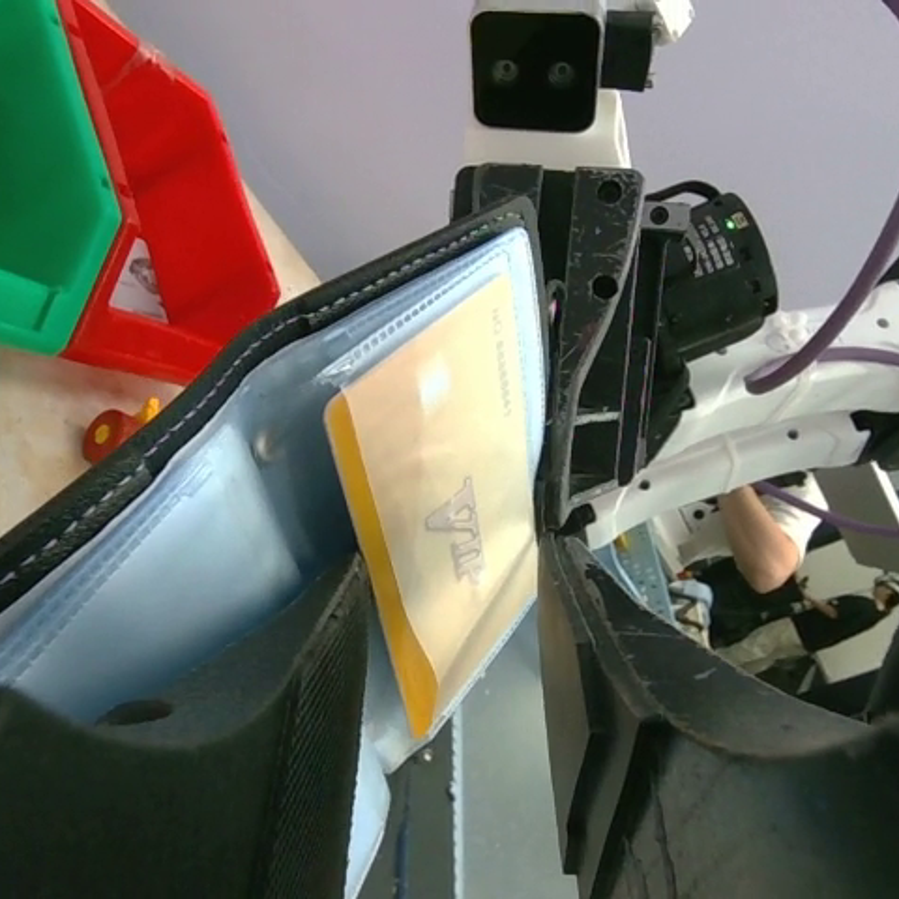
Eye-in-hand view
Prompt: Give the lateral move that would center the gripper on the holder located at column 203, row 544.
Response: Maybe 37 millimetres left.

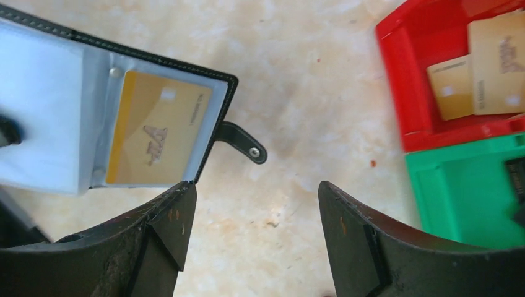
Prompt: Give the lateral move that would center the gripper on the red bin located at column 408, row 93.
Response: Maybe 126 millimetres right.

